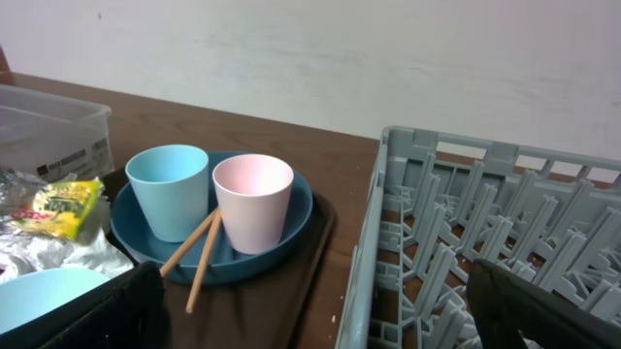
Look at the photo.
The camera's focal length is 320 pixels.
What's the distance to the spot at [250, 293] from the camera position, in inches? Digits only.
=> 11.3
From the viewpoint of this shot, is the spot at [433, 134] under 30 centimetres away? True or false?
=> False
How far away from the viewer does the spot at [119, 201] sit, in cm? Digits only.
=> 31.2
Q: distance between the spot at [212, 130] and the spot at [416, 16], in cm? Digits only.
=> 39.9
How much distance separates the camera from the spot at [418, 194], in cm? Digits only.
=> 40.1
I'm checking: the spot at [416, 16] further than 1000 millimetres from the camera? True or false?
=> False
